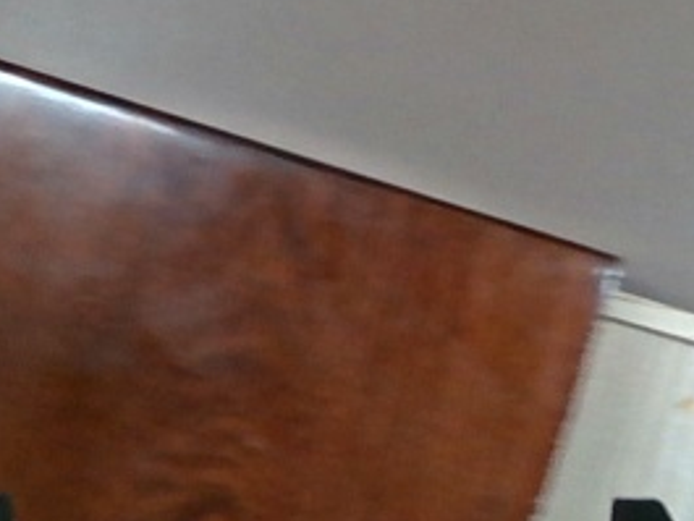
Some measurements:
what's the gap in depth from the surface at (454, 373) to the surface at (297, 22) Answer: 20.9 cm
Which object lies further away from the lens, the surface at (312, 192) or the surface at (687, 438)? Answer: the surface at (687, 438)
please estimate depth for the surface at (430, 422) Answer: 33.5 cm
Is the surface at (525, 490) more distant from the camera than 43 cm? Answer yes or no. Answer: no
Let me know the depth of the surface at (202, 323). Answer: 34.0 cm
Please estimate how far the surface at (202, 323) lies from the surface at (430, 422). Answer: 8.1 cm
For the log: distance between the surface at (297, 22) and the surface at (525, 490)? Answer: 30.4 cm
